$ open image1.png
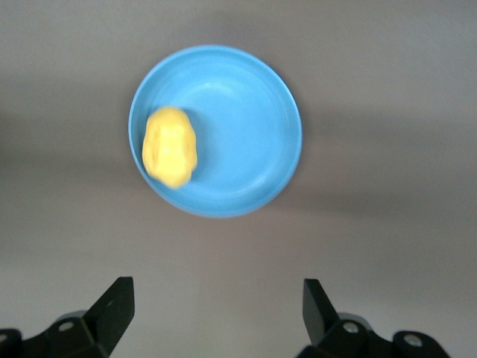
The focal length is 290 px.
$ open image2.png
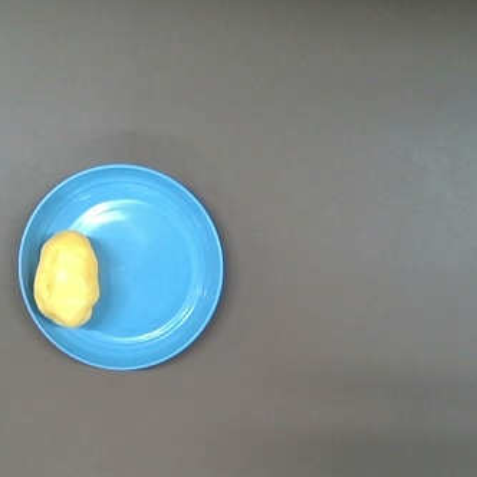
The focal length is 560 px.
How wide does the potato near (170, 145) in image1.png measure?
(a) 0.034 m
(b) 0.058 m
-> b
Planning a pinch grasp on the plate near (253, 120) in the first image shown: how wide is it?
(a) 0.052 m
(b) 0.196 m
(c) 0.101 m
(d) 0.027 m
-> b
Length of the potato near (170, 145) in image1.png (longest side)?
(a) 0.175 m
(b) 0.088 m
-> b
